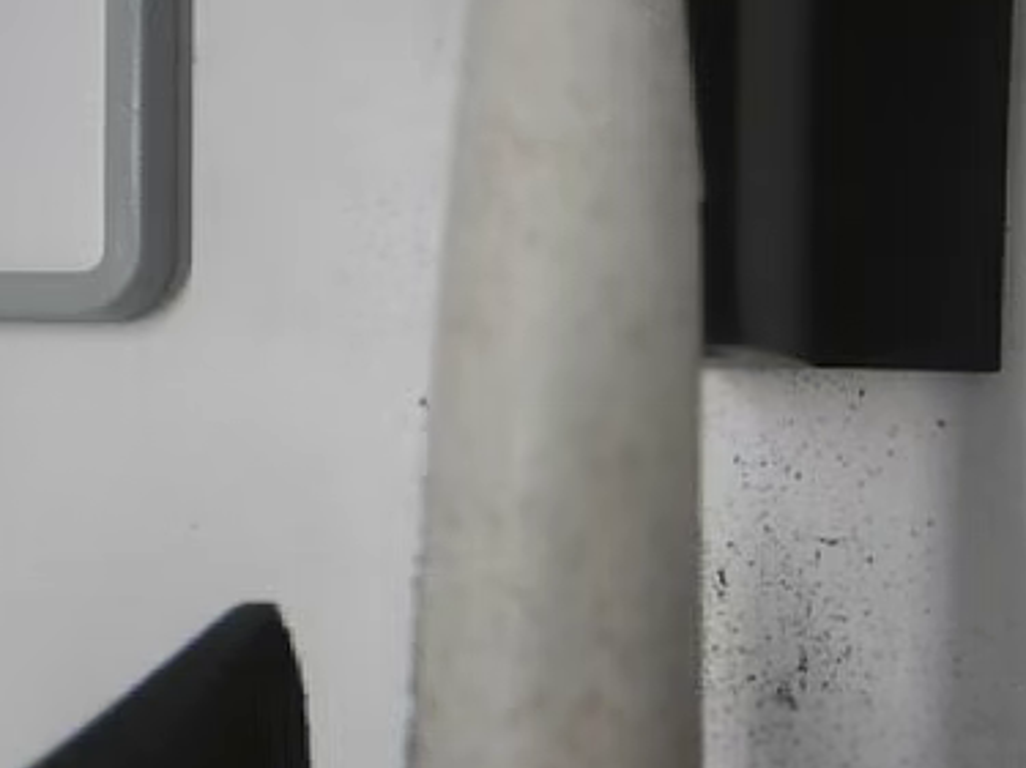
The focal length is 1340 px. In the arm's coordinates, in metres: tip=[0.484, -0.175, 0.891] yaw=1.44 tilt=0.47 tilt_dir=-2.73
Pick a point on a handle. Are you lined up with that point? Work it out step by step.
Handle: pixel (559, 501)
Spot straight below the gripper: (681, 707)
Error right in the image ≈ 0.002 m
Error up in the image ≈ 0.022 m
Image right, in the arm's axes = (cos(yaw), sin(yaw)) = (cos(1.44), sin(1.44)) = (0.130, 0.991)
Image up, in the arm's axes = (-sin(yaw), cos(yaw)) = (-0.991, 0.130)
Move = error right × image right + error up × image up = 0.002 × (0.130, 0.991) + 0.022 × (-0.991, 0.130) = (-0.022, 0.005) m
New position = tip + move = (0.484, -0.175) + (-0.022, 0.005) = (0.462, -0.170) m
Length of the move = √((-0.022)² + 0.005²) = 0.023 m
Lined up (within 0.02 m)? 0.023 ≥ 0.02, so no
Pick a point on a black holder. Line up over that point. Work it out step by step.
Black holder: pixel (857, 94)
Spot straight below the gripper: (681, 707)
Error right in the image ≈ 0.005 m
Error up in the image ≈ 0.075 m
Image right, in the arm's axes = (cos(yaw), sin(yaw)) = (cos(1.44), sin(1.44)) = (0.130, 0.991)
Image up, in the arm's axes = (-sin(yaw), cos(yaw)) = (-0.991, 0.130)
Move = error right × image right + error up × image up = 0.005 × (0.130, 0.991) + 0.075 × (-0.991, 0.130) = (-0.074, 0.015) m
New position = tip + move = (0.484, -0.175) + (-0.074, 0.015) = (0.410, -0.160) m
Length of the move = √((-0.074)² + 0.015²) = 0.076 m
Lined up before moving (within 0.02 m)? 0.076 ≥ 0.02, so no
